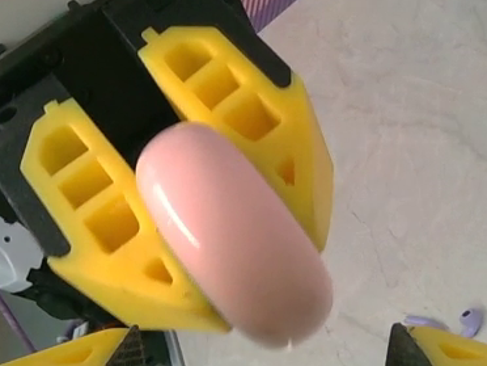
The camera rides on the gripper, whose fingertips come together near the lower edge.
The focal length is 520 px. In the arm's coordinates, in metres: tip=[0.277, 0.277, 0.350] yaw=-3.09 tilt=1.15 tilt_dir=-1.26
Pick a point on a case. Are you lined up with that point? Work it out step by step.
Case: pixel (237, 238)
Going straight down, the gripper lands at: (263, 354)
Error right in the picture ≈ 0.006 m, ignoring height (the point only appears left of the landing spot because of the viewpoint)
Error up in the picture ≈ 0.014 m
Picture right, in the arm's axes = (cos(yaw), sin(yaw)) = (cos(-3.09), sin(-3.09)) = (-0.999, -0.052)
Picture up, in the arm's axes = (-sin(yaw), cos(yaw)) = (0.052, -0.999)
Move = error right × picture right + error up × picture up = 0.006 × (-0.999, -0.052) + 0.014 × (0.052, -0.999) = (-0.005, -0.014) m
Target = tip + move = (0.277, 0.277) + (-0.005, -0.014) = (0.272, 0.263) m
Distance to move = √((-0.005)² + (-0.014)²) = 0.015 m
Lined up (within 0.02 m)? 0.015 < 0.02, so yes
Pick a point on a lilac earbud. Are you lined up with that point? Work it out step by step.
Lilac earbud: pixel (471, 316)
Going straight down, the gripper lands at: (263, 354)
Error right in the picture ≈ -0.004 m
Error up in the picture ≈ 0.104 m
Picture right, in the arm's axes = (cos(yaw), sin(yaw)) = (cos(-3.09), sin(-3.09)) = (-0.999, -0.052)
Picture up, in the arm's axes = (-sin(yaw), cos(yaw)) = (0.052, -0.999)
Move = error right × picture right + error up × picture up = -0.004 × (-0.999, -0.052) + 0.104 × (0.052, -0.999) = (0.009, -0.104) m
Target = tip + move = (0.277, 0.277) + (0.009, -0.104) = (0.286, 0.173) m
Distance to move = √(0.009² + (-0.104)²) = 0.104 m
Lined up (within 0.02 m)? 0.104 ≥ 0.02, so no
